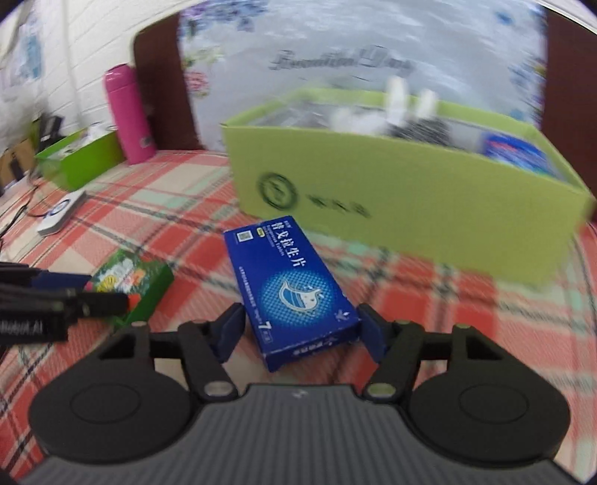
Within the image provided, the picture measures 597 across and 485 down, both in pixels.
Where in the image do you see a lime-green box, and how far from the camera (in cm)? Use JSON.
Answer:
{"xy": [410, 194], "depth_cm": 16.4}

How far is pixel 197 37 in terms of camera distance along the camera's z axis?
30.4 centimetres

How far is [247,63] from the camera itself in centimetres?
30.9

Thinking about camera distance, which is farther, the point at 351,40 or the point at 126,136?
the point at 126,136

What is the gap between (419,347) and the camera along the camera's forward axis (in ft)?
0.248

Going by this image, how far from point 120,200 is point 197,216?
150mm

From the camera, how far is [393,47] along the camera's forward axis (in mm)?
231

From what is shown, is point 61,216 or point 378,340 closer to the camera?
point 378,340

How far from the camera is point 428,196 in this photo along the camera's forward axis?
159 millimetres

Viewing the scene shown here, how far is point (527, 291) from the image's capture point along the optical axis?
155 mm

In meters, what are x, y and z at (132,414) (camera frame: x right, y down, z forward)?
(-0.034, 0.036, 0.041)

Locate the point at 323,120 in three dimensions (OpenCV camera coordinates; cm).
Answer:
(3.0, -14.8, 31.7)

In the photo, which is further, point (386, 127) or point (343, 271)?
point (386, 127)

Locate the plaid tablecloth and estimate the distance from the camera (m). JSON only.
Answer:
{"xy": [429, 299], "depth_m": 0.166}

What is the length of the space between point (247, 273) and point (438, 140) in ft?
0.513

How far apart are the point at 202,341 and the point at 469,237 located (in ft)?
0.553

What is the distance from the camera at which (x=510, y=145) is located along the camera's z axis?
0.144m

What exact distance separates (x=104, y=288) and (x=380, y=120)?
10.39 inches

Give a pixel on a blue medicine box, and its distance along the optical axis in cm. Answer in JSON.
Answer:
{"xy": [288, 284], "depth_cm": 13.9}

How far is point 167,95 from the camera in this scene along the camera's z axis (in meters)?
0.396
